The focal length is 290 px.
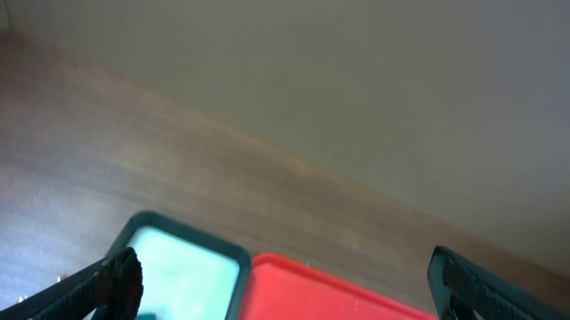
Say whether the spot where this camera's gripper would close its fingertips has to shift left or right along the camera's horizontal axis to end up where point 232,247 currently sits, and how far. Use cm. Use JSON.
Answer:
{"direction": "left", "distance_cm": 8.0}

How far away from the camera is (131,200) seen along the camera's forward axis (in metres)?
0.462

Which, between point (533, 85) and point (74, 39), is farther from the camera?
point (74, 39)

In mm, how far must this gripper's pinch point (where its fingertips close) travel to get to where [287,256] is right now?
434

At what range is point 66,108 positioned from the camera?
516 mm

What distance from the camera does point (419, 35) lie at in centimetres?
44.5

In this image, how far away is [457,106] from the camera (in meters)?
0.517

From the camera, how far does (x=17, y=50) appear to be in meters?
0.551

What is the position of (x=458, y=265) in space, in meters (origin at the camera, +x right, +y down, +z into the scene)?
(0.048, 0.029, 0.079)

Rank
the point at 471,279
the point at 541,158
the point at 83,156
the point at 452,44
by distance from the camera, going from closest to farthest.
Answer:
the point at 471,279
the point at 452,44
the point at 83,156
the point at 541,158

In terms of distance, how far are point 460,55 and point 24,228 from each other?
682 millimetres

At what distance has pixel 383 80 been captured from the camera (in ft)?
1.668

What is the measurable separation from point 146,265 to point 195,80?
35.8cm

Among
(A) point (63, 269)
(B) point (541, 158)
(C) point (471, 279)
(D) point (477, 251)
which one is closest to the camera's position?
(C) point (471, 279)

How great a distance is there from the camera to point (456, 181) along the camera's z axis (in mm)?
644

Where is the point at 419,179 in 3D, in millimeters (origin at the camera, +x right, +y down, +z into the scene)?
(305, 42, 658)

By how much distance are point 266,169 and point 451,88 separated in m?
0.375

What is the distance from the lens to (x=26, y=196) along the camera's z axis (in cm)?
40.5

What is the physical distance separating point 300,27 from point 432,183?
0.456m

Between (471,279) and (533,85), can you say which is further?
(533,85)

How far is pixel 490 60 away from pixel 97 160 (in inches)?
25.96

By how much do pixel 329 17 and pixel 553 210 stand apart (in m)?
0.669

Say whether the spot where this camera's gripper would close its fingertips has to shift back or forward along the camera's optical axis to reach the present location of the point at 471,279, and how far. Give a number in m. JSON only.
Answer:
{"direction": "back", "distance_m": 0.022}

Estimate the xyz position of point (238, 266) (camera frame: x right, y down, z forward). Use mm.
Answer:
(-75, 168, 459)

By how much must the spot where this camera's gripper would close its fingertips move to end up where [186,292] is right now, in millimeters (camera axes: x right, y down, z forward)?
(-140, 154, 313)

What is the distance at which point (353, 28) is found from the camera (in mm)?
456

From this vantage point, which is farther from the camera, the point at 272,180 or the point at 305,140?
the point at 305,140
